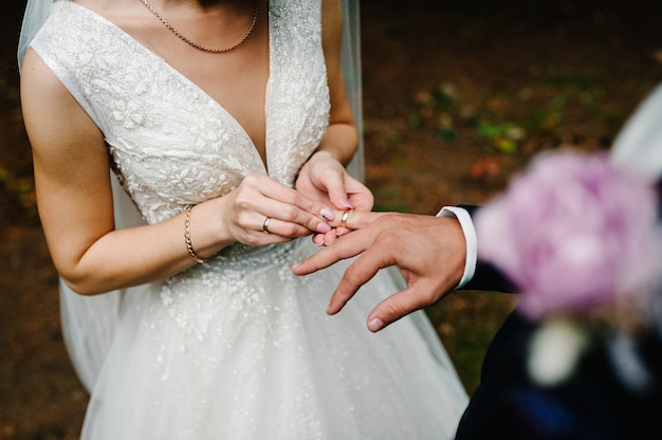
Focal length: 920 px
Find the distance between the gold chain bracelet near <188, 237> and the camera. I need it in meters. 1.022 m
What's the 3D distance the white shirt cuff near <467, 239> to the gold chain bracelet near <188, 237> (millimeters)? 314 mm
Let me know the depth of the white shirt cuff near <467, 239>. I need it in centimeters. 91.0 cm
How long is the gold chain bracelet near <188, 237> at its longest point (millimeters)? 62 mm
